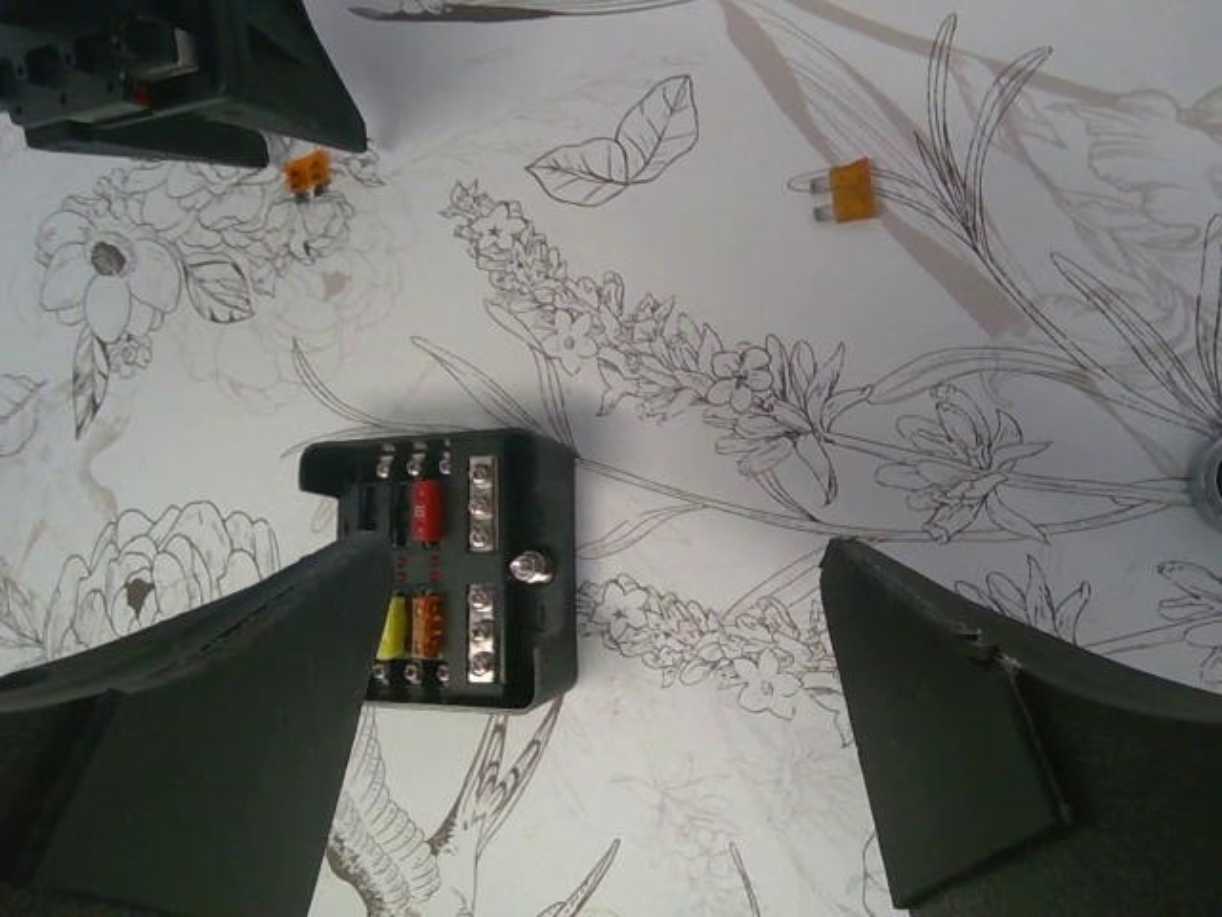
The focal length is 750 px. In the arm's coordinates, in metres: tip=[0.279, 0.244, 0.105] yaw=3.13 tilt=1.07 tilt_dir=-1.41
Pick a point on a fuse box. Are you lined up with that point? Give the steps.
Fuse box: pixel (472, 507)
Spot straight below the gripper: (691, 566)
Gap right in the picture ≈ -0.063 m
Gap up in the picture ≈ 0.018 m
Picture right, in the arm's axes = (cos(yaw), sin(yaw)) = (cos(3.13), sin(3.13)) = (-1.000, 0.012)
Picture up, in the arm's axes = (-sin(yaw), cos(yaw)) = (-0.012, -1.000)
Move = gap right × picture right + gap up × picture up = -0.063 × (-1.000, 0.012) + 0.018 × (-0.012, -1.000) = (0.063, -0.019) m
Goal = tip + move = (0.279, 0.244) + (0.063, -0.019) = (0.342, 0.225) m
Distance to move = √(0.063² + (-0.019)²) = 0.066 m
Lined up (within 0.02 m)? 0.066 ≥ 0.02, so no
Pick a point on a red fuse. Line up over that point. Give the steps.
Red fuse: pixel (426, 491)
Spot straight below the gripper: (691, 566)
Gap right in the picture ≈ -0.077 m
Gap up in the picture ≈ 0.023 m
Picture right, in the arm's axes = (cos(yaw), sin(yaw)) = (cos(3.13), sin(3.13)) = (-1.000, 0.012)
Picture up, in the arm's axes = (-sin(yaw), cos(yaw)) = (-0.012, -1.000)
Move = gap right × picture right + gap up × picture up = -0.077 × (-1.000, 0.012) + 0.023 × (-0.012, -1.000) = (0.077, -0.024) m
Goal = tip + move = (0.279, 0.244) + (0.077, -0.024) = (0.356, 0.220) m
Distance to move = √(0.077² + (-0.024)²) = 0.081 m
Already lined up (within 0.02 m)? 0.081 ≥ 0.02, so no
